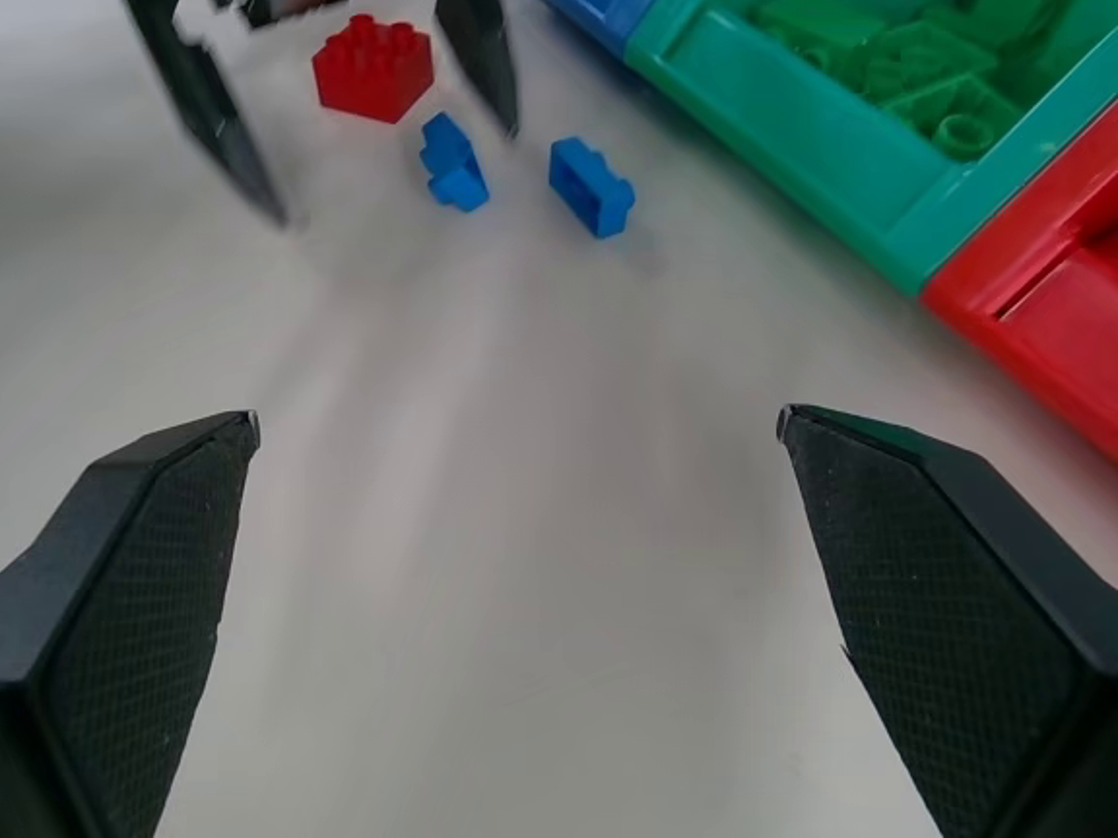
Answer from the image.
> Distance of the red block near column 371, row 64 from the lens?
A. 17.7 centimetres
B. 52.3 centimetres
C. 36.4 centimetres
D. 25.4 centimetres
D
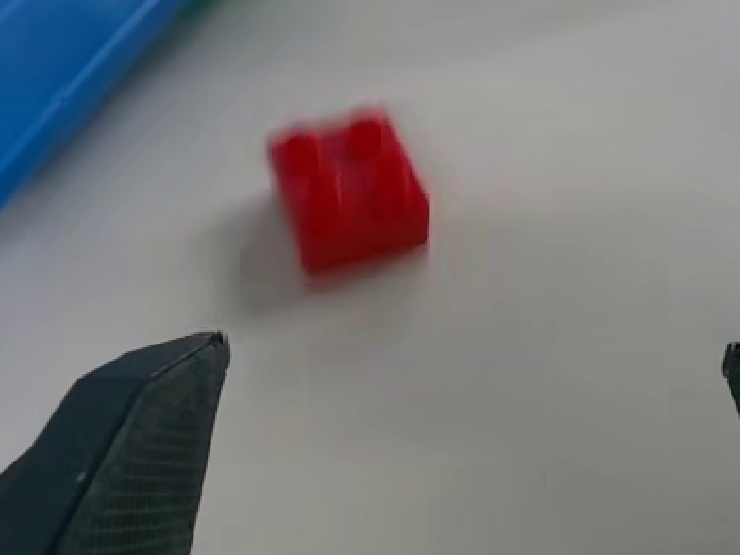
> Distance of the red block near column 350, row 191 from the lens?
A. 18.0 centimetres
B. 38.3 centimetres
A
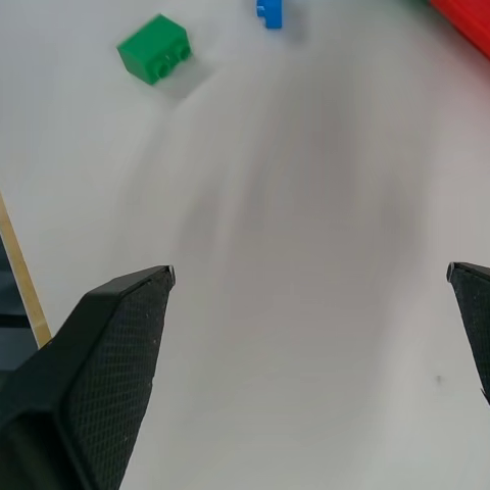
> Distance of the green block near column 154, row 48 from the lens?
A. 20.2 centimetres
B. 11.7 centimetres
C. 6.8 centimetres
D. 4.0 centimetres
A
